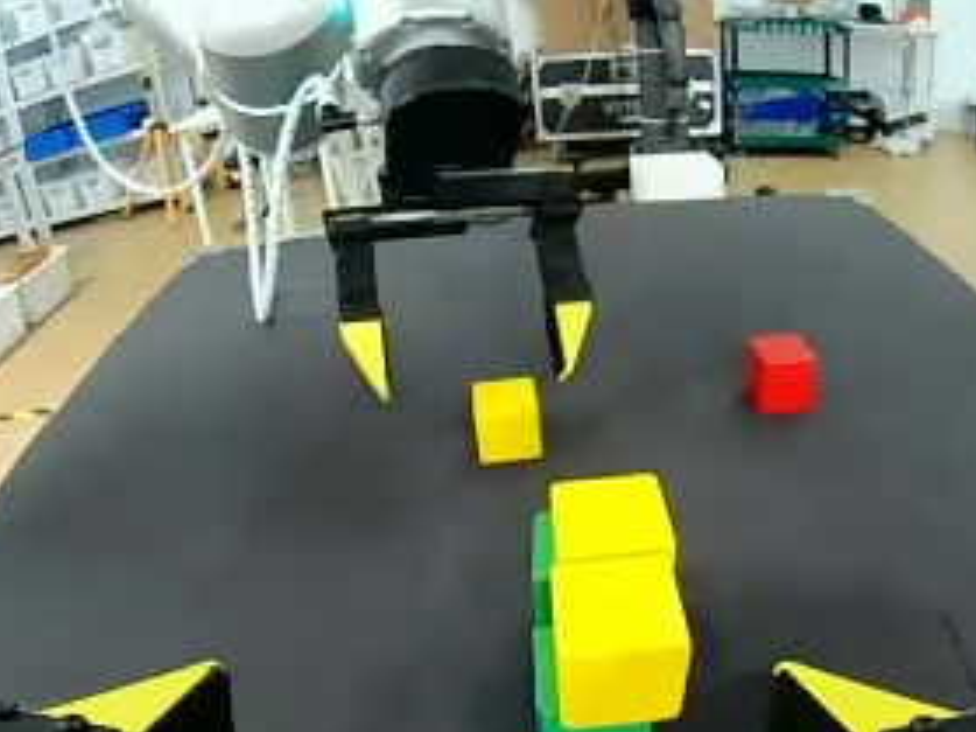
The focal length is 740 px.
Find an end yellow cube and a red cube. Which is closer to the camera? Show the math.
End yellow cube: pixel (599, 513), depth ≈ 19.3 cm
Red cube: pixel (778, 362), depth ≈ 36.7 cm
Comparison: 19.3 < 36.7
Closer: end yellow cube
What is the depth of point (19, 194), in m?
3.633
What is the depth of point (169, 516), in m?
0.347
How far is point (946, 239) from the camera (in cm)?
257.8
